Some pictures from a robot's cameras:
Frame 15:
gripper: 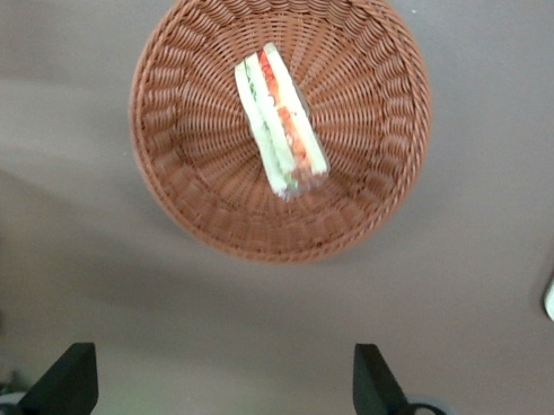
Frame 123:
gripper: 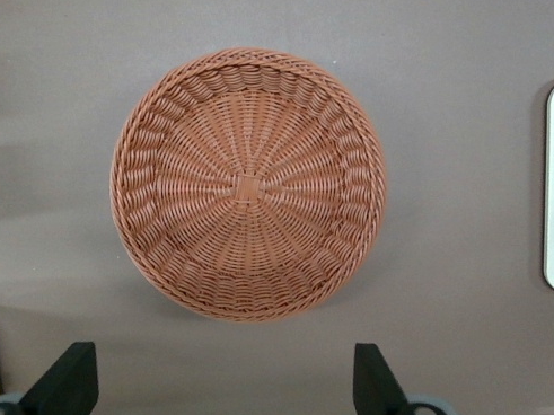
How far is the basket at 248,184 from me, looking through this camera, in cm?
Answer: 51 cm
